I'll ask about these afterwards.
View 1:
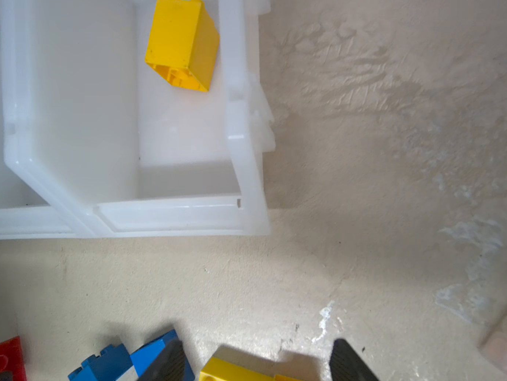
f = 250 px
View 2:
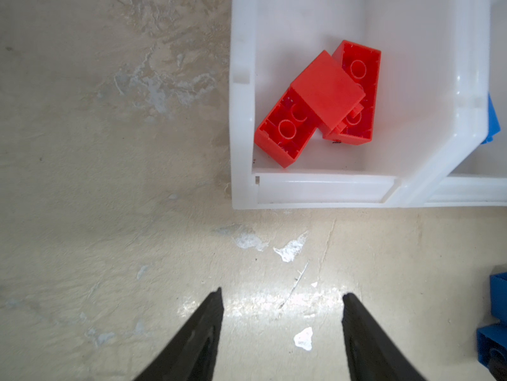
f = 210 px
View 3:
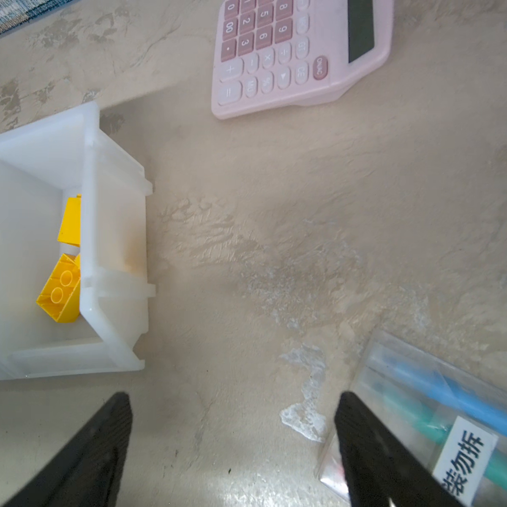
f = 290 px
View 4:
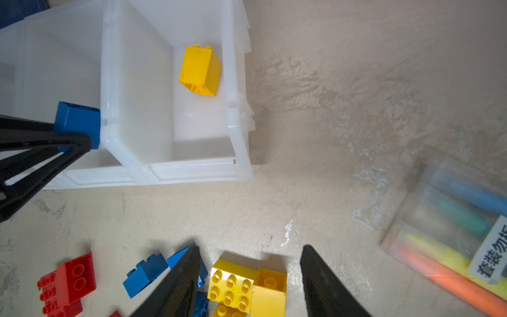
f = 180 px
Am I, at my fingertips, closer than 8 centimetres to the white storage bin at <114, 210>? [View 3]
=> No
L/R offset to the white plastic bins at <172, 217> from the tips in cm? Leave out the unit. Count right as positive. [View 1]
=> -4.9
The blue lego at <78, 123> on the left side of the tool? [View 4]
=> Yes
